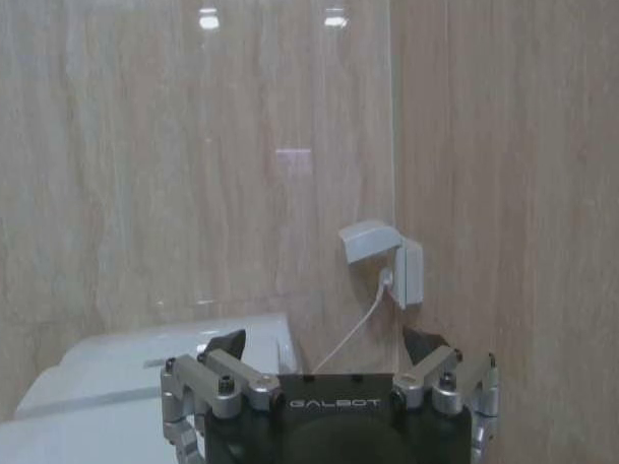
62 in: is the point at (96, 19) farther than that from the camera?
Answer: no
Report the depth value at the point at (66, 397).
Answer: approximately 17.1 in
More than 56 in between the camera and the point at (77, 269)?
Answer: no
